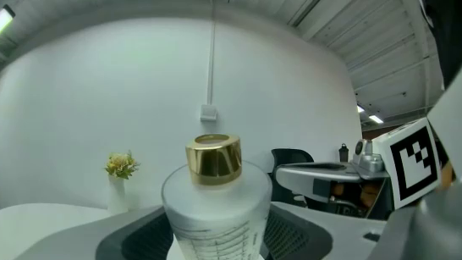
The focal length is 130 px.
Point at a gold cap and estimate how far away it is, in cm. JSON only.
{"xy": [213, 158], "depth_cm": 5.8}
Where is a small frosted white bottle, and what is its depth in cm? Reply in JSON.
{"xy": [216, 221], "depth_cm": 5.2}
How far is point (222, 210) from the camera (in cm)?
5.4
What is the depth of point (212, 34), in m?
0.82
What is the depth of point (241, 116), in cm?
75.7
